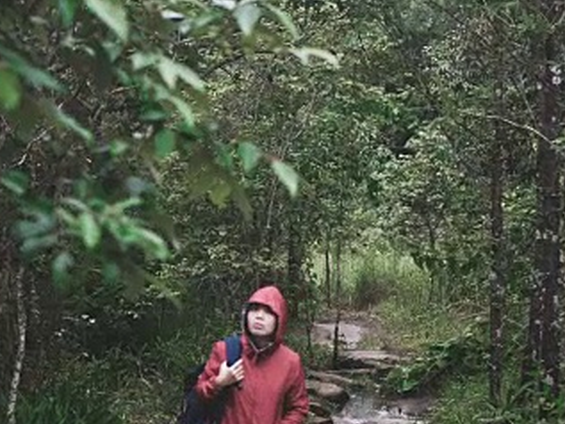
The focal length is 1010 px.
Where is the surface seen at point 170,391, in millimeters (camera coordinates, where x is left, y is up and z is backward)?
(1167, -1865, -10520)

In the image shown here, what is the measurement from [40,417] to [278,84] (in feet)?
15.3

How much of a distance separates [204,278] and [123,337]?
1193 mm

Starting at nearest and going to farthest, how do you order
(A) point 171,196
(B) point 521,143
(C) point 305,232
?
(B) point 521,143, (A) point 171,196, (C) point 305,232

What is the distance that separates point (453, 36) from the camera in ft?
27.6

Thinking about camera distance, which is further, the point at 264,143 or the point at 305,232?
the point at 305,232

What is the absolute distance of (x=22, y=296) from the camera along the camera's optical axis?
7.50 m

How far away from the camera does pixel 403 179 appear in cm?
1097

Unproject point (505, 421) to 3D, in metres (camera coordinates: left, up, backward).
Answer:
(-1.48, -1.39, -6.64)

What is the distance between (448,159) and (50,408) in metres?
4.08

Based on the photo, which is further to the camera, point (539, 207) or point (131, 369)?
point (131, 369)

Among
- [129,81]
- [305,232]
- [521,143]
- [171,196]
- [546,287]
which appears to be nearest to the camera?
[129,81]

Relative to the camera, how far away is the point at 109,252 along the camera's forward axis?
1692 mm

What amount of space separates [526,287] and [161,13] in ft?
19.6

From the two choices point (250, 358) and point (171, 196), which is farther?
point (171, 196)

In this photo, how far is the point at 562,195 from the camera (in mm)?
6209

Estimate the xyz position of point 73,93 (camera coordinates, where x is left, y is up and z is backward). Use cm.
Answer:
(82, 47, -399)

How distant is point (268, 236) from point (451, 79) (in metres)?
4.30

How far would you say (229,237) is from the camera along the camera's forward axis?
11.7m

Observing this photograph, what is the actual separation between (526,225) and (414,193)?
3225 mm

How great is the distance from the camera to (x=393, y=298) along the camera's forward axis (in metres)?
17.6

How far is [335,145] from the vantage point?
11.9 meters

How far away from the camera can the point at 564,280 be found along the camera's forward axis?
17.5 ft
